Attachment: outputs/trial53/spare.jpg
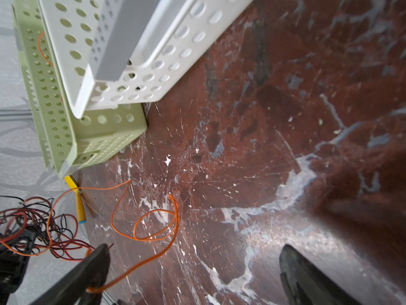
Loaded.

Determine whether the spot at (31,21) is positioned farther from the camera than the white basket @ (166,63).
Yep.

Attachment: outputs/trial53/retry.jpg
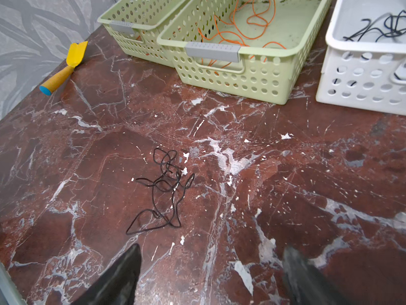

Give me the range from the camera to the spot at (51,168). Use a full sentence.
Measured from the camera, the spot at (51,168) is 33.1 cm away.

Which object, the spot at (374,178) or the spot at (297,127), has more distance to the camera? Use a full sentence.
Seen from the camera, of the spot at (374,178) and the spot at (297,127) the further one is the spot at (297,127).

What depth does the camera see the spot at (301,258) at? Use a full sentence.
The camera is separated from the spot at (301,258) by 7.6 cm.

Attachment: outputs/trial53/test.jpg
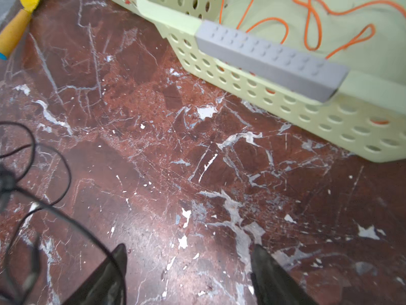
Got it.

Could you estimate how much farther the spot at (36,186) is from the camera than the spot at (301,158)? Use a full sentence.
Seen from the camera, the spot at (36,186) lies further off than the spot at (301,158) by about 6.8 cm.

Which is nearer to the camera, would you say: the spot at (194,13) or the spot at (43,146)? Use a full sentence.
For the spot at (194,13) versus the spot at (43,146), closer to the camera is the spot at (194,13).

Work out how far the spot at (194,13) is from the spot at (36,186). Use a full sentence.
From the spot at (194,13) to the spot at (36,186) it is 29.3 cm.

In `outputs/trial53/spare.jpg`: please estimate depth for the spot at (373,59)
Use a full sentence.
Measured from the camera, the spot at (373,59) is 8.2 cm away.

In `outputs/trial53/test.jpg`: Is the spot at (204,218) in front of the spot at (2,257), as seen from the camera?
Yep.

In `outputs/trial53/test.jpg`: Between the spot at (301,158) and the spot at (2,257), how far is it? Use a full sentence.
Measured point to point, the spot at (2,257) and the spot at (301,158) are 39.0 cm apart.

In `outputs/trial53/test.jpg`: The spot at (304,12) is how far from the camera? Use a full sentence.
The scene depth at the spot at (304,12) is 17.9 cm.

